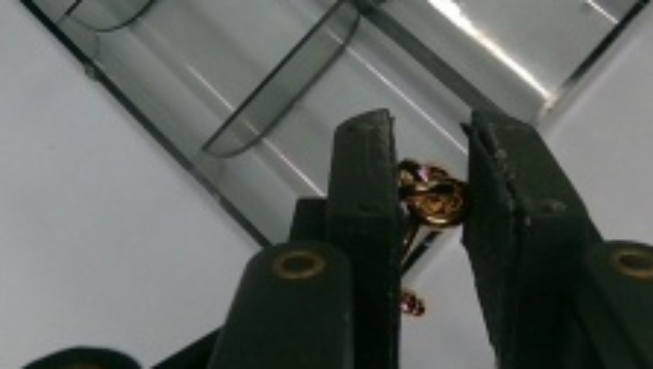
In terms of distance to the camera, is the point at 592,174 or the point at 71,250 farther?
the point at 71,250

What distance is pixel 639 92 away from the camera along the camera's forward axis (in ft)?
0.555

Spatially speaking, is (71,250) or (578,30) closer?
(578,30)

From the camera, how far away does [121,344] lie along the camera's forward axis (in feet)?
0.644

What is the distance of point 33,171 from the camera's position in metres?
0.210

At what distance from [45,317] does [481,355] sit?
0.429 ft

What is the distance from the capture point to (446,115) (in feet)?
0.582

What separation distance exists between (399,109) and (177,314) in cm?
8.8

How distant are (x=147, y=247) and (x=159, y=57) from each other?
5.8 centimetres

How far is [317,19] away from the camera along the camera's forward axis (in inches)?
7.45

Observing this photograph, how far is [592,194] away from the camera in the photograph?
0.170 meters

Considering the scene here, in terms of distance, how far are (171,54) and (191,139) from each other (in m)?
0.028

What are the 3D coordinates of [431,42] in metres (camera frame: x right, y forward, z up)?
(0.031, 0.181, 0.041)

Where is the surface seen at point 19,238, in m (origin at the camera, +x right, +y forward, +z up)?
(-0.095, 0.209, -0.016)

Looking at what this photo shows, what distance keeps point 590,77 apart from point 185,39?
12.2cm

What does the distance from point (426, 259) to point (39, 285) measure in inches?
4.68

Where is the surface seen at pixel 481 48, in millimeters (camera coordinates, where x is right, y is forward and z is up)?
(45, 177, 39)

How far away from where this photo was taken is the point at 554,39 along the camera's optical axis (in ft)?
0.566

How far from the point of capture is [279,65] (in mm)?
190

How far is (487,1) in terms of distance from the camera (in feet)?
0.585
